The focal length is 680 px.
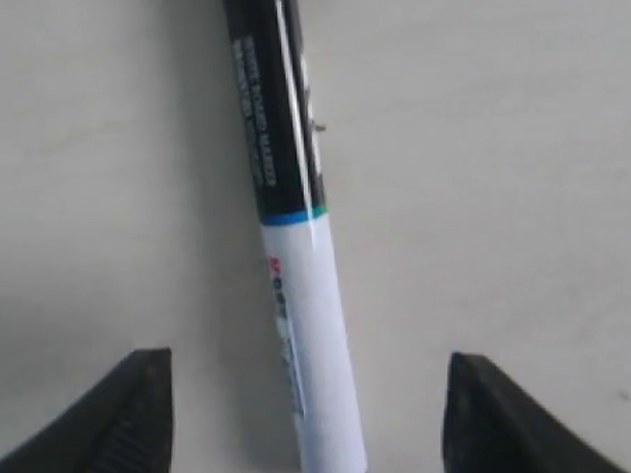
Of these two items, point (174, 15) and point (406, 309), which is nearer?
point (174, 15)

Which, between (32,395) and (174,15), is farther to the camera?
(32,395)

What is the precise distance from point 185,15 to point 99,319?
0.070 meters

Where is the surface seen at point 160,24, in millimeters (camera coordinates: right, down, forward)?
(-32, -44, 141)

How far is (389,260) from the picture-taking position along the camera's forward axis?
6.20 inches

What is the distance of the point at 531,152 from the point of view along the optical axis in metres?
0.153

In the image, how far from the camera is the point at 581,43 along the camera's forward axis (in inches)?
5.81

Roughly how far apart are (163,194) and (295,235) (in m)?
0.031

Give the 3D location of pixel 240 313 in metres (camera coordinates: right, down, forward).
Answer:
(-0.017, 0.018, 0.159)

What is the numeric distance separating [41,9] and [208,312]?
0.241 feet

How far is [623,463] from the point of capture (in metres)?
0.175

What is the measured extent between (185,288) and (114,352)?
0.023m

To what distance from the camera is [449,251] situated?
0.158m

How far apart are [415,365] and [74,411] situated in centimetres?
9.2

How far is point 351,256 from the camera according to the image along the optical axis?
15.7 centimetres

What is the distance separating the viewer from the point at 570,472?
8.2 centimetres

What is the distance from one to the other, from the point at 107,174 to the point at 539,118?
9.5cm

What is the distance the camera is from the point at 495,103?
0.491ft

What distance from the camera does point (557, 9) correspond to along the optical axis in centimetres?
14.5

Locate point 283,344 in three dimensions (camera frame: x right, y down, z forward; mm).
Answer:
(-7, 24, 152)
